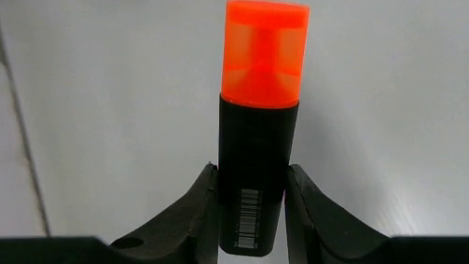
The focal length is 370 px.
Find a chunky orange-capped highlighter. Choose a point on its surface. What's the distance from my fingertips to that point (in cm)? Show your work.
Where the fingertips would meet: pixel (254, 173), depth ≈ 14.9 cm
Chunky orange-capped highlighter: pixel (266, 31), depth ≈ 11.2 cm
Forward = object depth - fingertip depth = 11.2 - 14.9 = -3.7 cm
Right of the fingertips ≈ 0.4 cm
Down from the fingertips ≈ -4.9 cm
Straight-line distance = √(forward² + right² + down²) = √((-3.7)² + 0.4² + (-4.9)²) = 6.2 cm
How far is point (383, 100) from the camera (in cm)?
33.1
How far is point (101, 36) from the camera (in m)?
0.43
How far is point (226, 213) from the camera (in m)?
0.14
